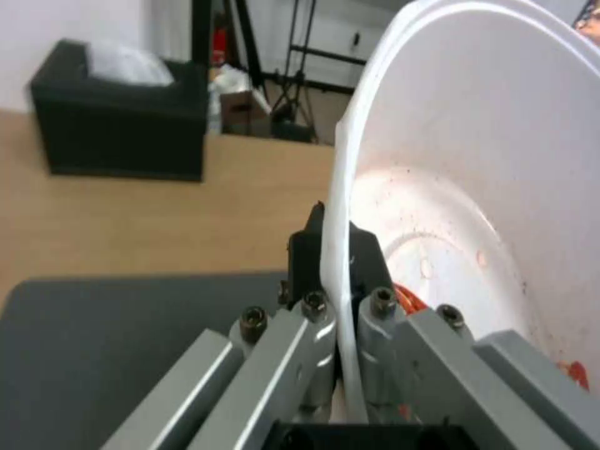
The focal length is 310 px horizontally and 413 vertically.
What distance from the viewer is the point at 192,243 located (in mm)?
397

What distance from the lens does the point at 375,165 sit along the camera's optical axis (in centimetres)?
21.0

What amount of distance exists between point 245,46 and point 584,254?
226.0 centimetres

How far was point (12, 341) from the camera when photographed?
0.273 metres

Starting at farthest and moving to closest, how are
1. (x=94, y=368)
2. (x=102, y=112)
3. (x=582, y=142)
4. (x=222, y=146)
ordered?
(x=222, y=146)
(x=102, y=112)
(x=94, y=368)
(x=582, y=142)

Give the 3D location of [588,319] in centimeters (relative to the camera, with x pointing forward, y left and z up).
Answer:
(20.0, -19.2, -4.7)

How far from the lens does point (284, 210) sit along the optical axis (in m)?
0.482

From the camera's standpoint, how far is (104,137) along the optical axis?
388mm

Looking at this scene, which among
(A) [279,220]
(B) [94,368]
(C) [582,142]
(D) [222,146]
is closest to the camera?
(C) [582,142]

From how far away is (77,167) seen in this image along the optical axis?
39.9 cm

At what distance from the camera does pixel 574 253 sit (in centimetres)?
20.7

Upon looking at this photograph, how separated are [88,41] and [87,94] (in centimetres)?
11.7

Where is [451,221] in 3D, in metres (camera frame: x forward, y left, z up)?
(0.227, -0.114, 0.002)

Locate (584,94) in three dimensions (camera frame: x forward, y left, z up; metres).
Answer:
(0.187, -0.176, 0.060)

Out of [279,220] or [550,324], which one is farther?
[279,220]

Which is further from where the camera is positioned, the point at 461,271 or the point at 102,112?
the point at 102,112

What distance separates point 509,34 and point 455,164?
0.070m

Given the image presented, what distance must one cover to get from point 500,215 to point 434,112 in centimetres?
8.4

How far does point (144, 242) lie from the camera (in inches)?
14.87

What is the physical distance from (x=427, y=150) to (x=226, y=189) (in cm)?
33.2

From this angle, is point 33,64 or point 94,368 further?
point 33,64

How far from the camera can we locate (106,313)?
310 mm

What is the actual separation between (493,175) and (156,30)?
23.49 inches
